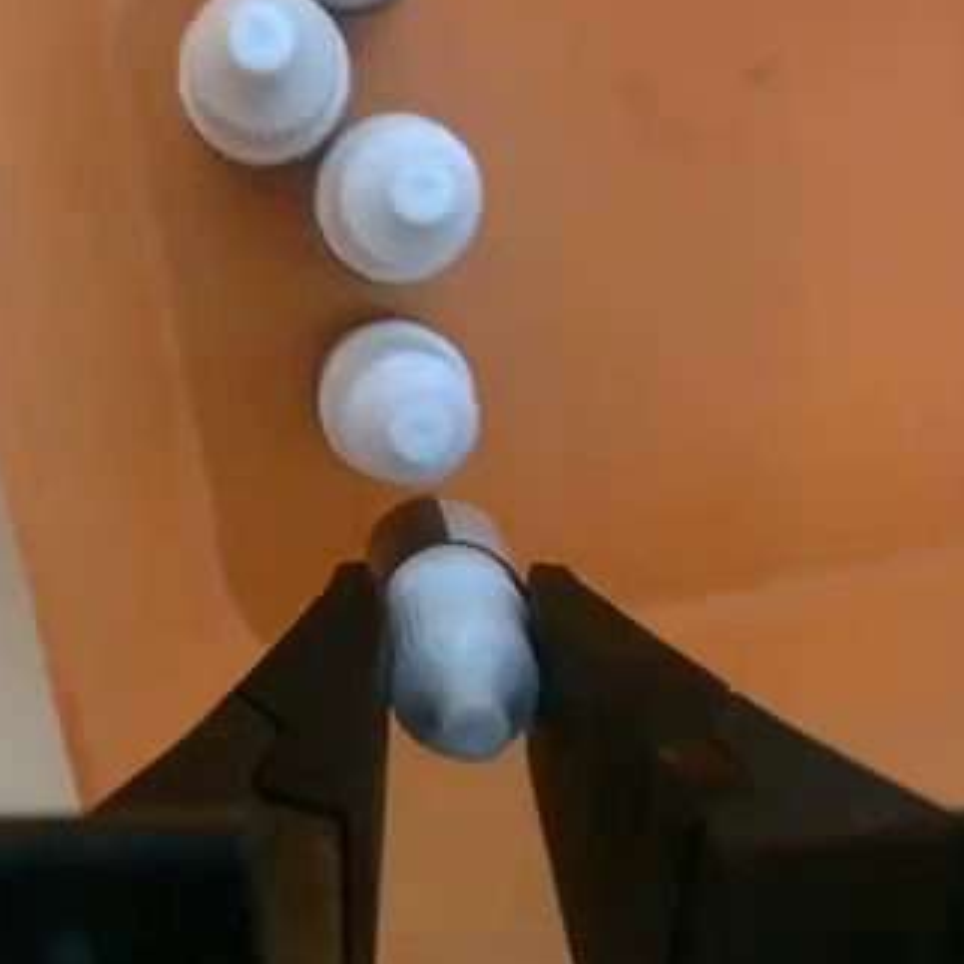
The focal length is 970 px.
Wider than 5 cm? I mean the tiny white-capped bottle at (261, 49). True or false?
false
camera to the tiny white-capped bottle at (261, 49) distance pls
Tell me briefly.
About 10.9 cm from the camera.
